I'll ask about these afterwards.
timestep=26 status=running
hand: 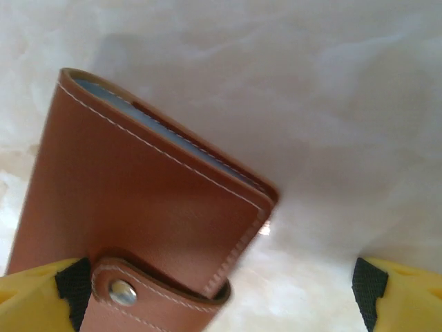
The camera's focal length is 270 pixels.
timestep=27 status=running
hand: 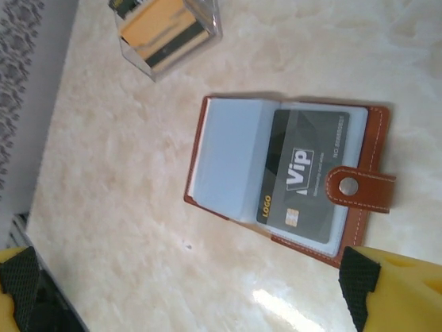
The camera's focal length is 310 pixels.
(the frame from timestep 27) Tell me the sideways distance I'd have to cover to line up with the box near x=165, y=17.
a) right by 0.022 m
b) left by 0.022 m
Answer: b) left by 0.022 m
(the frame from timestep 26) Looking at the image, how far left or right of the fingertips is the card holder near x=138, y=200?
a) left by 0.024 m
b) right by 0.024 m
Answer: a) left by 0.024 m
